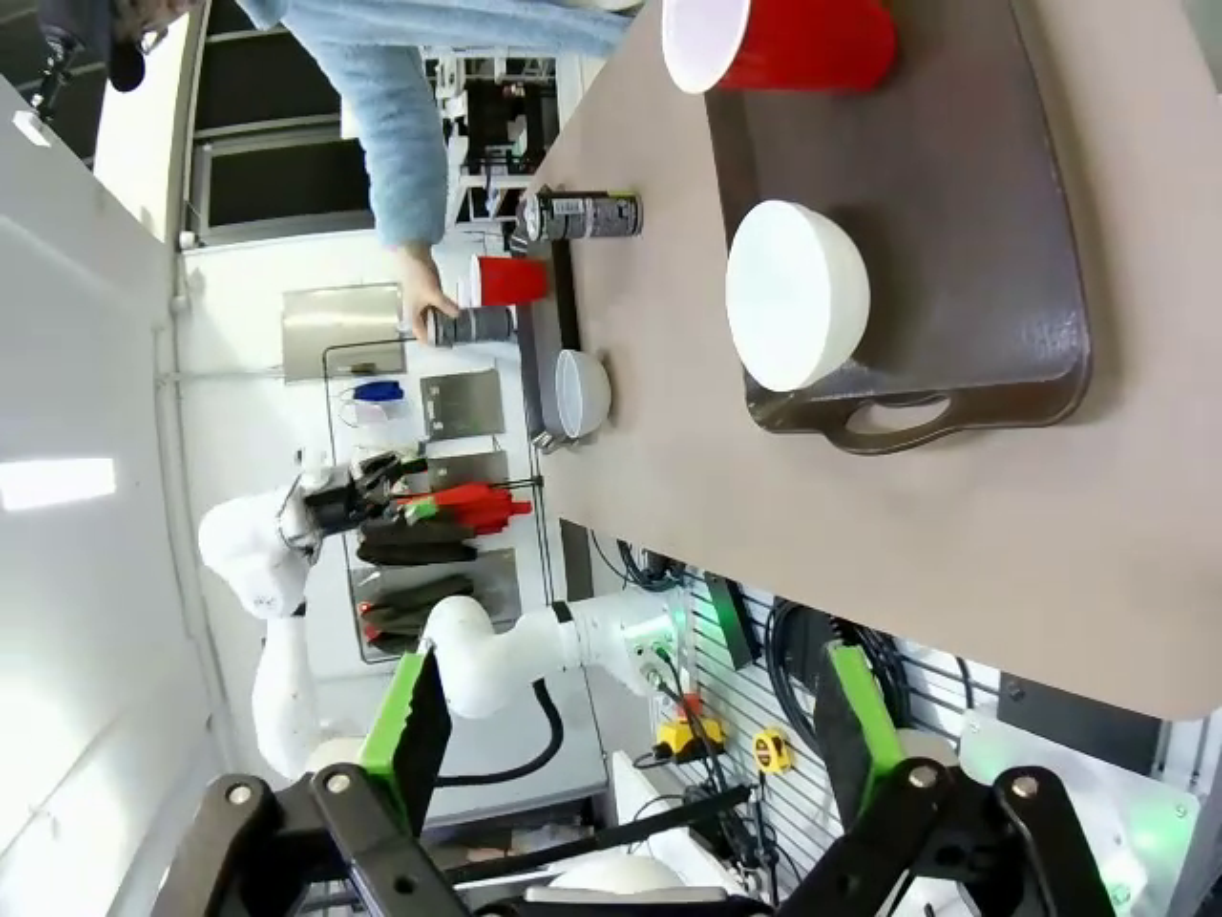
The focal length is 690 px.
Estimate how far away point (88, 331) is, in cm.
269.3
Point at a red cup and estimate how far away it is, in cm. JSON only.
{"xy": [812, 62], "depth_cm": 30.4}
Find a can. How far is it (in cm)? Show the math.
Location: (558, 214)
Edges: (524, 216), (642, 216)
Size in pixels = 642 - 524 = 118 px
Actual size ≈ 12.4 cm
Distance = focal length · actual size / size in pixels = 690 · 12.4 / 118 = 72.5 cm
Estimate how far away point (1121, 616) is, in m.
0.250
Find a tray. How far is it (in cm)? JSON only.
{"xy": [936, 170], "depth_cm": 31.7}
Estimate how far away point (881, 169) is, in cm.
35.6
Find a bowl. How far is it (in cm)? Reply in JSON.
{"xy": [795, 272], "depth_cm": 36.8}
